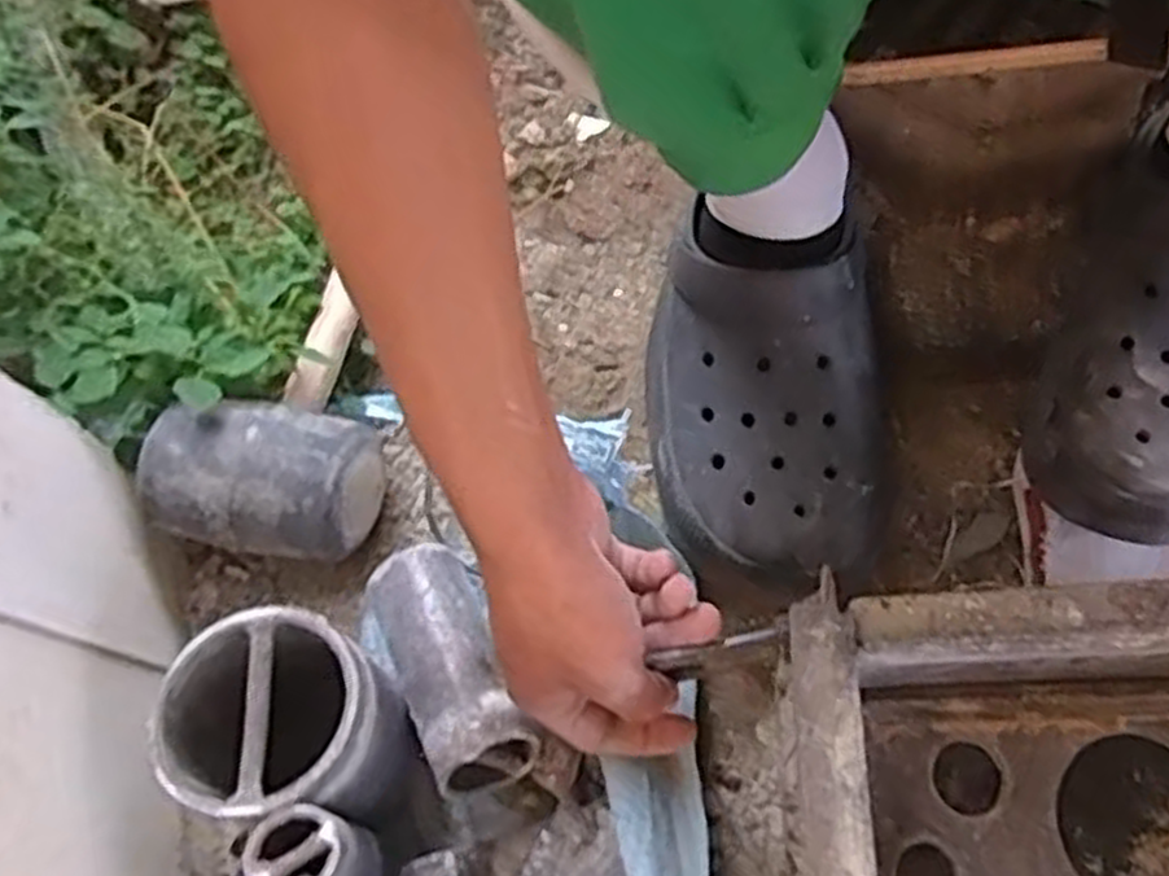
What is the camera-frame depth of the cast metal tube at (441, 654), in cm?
44.0
